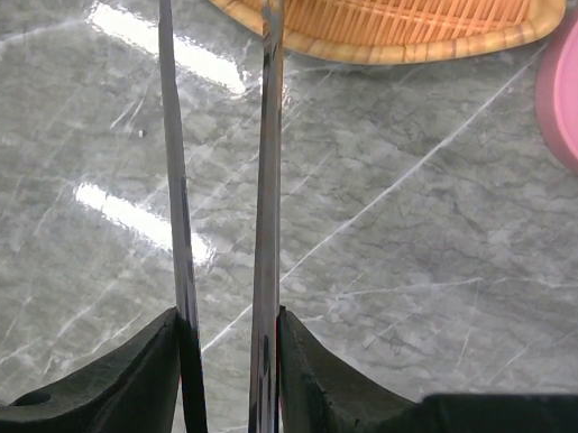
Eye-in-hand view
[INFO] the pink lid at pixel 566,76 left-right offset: Right: 7.0 inches.
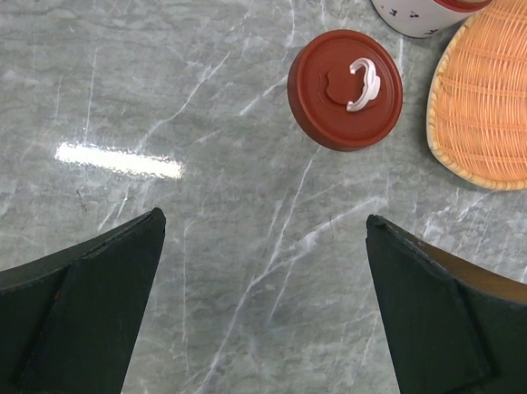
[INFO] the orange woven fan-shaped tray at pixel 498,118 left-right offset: Right: 10.0 inches.
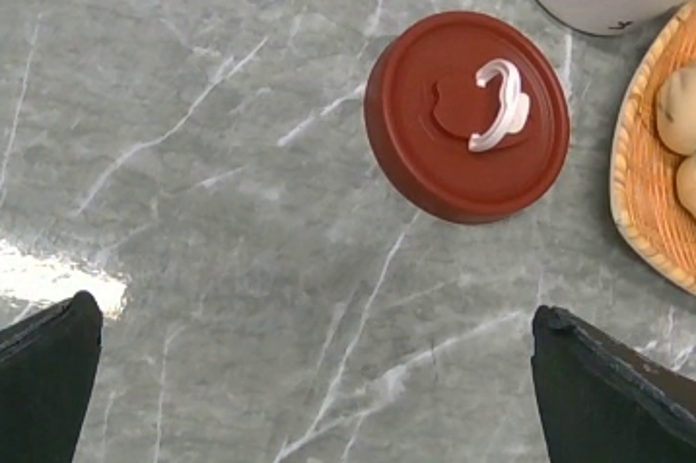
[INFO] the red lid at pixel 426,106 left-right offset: Right: 1.8 inches.
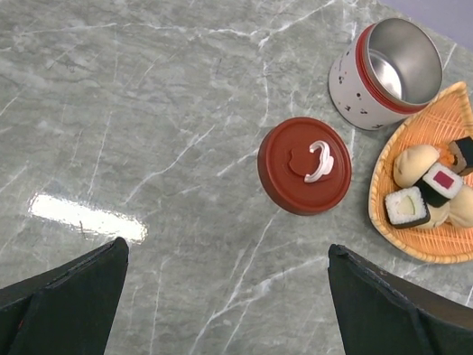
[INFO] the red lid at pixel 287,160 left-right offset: Right: 2.2 inches.
